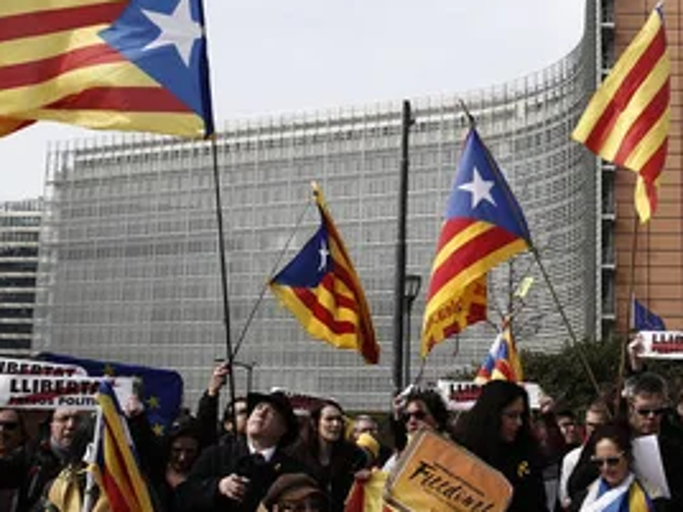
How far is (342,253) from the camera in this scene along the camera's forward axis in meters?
12.8

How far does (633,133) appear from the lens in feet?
37.5

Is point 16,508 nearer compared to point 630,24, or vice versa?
point 16,508

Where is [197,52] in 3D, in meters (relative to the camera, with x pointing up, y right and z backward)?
(1.31, -0.92, -8.09)

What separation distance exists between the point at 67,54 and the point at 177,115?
2.74ft

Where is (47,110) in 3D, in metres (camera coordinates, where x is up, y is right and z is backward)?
(0.92, -1.83, -8.03)

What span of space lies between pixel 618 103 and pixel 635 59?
1.52ft

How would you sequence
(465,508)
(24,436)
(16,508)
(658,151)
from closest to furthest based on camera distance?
1. (465,508)
2. (16,508)
3. (24,436)
4. (658,151)

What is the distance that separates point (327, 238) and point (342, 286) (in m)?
0.53

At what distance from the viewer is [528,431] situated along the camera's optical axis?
6796 mm

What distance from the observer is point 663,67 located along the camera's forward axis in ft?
37.7

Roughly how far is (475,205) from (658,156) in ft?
5.93

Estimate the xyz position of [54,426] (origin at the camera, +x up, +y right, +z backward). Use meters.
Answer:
(-1.08, -1.80, -8.21)

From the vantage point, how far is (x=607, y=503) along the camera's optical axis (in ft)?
19.8

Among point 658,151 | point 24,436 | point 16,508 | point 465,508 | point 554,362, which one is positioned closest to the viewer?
point 465,508

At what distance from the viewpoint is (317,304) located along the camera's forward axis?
13002 mm

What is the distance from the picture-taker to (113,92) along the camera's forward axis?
8014 mm

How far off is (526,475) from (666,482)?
0.77 meters

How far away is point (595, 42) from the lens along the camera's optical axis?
6348 cm

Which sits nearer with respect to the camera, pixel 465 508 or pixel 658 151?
pixel 465 508

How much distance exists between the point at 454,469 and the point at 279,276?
712 cm

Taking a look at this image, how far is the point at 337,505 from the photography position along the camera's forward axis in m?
8.33

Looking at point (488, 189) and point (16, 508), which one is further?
point (488, 189)
